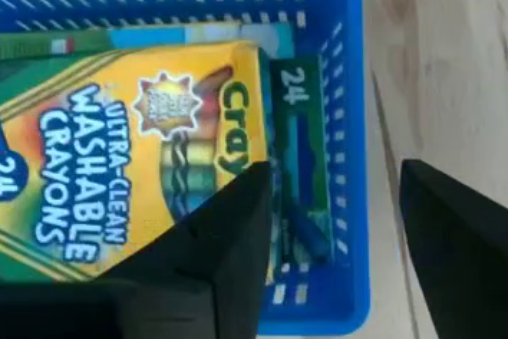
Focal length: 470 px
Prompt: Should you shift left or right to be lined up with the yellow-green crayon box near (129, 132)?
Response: left

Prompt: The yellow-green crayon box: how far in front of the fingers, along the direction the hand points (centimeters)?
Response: 4.3

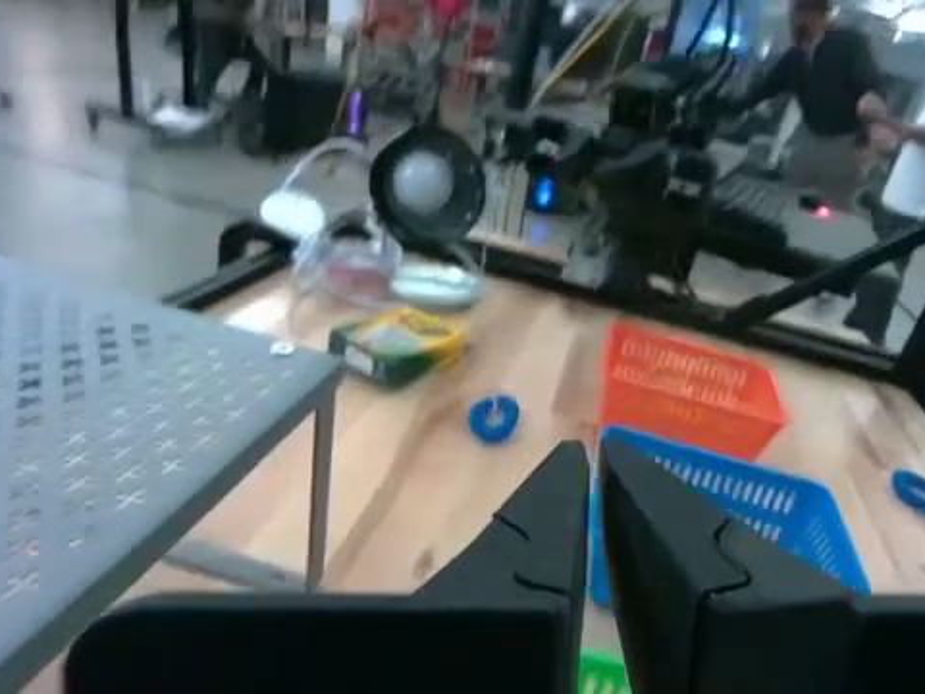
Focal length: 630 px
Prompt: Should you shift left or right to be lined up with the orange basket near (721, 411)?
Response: right

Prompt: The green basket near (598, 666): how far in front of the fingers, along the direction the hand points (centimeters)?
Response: 10.0

